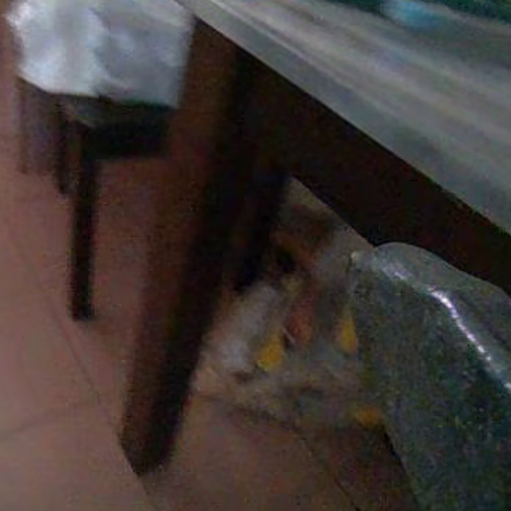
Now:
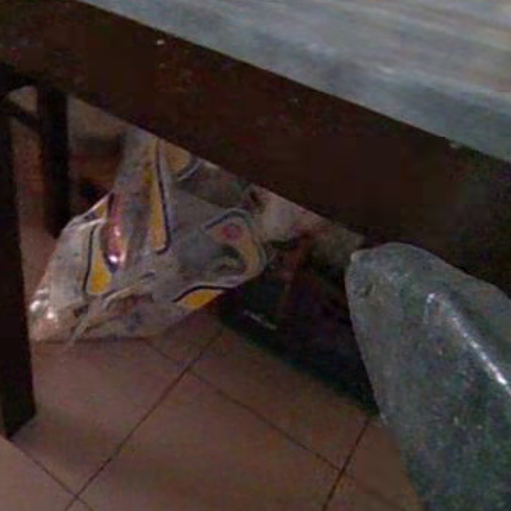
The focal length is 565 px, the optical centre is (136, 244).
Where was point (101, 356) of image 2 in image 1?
[248, 429]
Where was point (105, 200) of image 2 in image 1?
[301, 280]
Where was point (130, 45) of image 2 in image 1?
[426, 204]
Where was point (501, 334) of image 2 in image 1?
on the gripper
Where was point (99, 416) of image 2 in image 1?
[230, 489]
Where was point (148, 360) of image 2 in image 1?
[295, 453]
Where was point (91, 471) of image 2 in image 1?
out of view
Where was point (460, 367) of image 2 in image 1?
on the gripper
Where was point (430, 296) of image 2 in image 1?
on the gripper
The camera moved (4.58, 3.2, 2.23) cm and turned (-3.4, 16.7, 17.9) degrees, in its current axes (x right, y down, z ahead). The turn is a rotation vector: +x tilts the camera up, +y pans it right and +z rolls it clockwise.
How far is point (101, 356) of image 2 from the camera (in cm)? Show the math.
In image 1: (248, 429)
Lens distortion: small
Without the rotation = (248, 429) rotated by (3.4, -16.7, -17.9) degrees = (128, 372)
Disparity in x = 128 − 101 = 27 px
Pixels from centre = 128 − 136 = -8 px
Depth = (focal length × move right − pixels from centre × move ahead) / disparity = (565 × 4.58 − (-8) × 2.23) / 27 = (2587.7 − (-17.84)) / 27 = 2605.54 / 27 = 96.5 cm
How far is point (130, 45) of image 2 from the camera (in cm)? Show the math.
In image 1: (426, 204)
Lens distortion: small
Without the rotation = (426, 204) rotated by (3.4, -16.7, -17.9) degrees = (216, 120)
Disparity in x = 216 − 130 = 86 px
Pixels from centre = 216 − 136 = 80 px
Depth = (focal length × move right − pixels from centre × move ahead) / disparity = (565 × 4.58 − 80 × 2.23) / 86 = (2587.7 − 178.4) / 86 = 2409.3 / 86 = 28.0 cm
